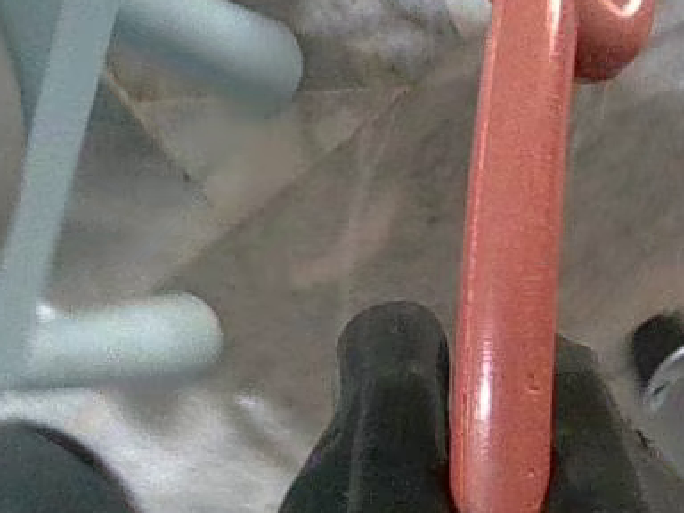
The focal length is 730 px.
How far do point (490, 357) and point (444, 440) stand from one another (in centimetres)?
1.1

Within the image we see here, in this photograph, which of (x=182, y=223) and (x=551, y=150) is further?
(x=182, y=223)

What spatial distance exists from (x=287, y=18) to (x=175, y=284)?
10.42 inches

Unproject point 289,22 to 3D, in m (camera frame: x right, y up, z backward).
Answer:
(-0.045, 0.208, -0.666)

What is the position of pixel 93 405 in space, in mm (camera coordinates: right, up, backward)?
(-245, -149, -743)

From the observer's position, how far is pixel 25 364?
1.502 feet

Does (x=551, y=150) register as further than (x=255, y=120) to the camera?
No

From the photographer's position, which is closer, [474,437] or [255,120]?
[474,437]

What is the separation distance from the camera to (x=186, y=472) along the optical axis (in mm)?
713

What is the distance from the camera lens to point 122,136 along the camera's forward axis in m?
0.71

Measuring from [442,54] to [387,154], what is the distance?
0.10 metres

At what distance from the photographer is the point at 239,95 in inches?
24.29

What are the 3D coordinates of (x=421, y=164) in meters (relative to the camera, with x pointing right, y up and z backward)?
(0.070, 0.080, -0.637)

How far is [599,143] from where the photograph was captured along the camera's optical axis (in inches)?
23.54

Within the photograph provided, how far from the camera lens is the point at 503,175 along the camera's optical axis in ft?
0.21

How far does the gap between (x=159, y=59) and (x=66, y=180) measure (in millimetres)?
131

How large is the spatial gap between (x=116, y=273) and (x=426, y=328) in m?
0.68

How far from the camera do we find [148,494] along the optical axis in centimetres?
72.7

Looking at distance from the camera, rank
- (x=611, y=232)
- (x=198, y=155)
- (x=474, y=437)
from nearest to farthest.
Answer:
1. (x=474, y=437)
2. (x=611, y=232)
3. (x=198, y=155)

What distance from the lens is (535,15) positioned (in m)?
0.07

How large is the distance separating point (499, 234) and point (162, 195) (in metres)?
0.67

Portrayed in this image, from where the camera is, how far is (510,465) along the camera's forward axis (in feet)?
0.20

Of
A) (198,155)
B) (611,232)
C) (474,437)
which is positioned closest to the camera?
(474,437)
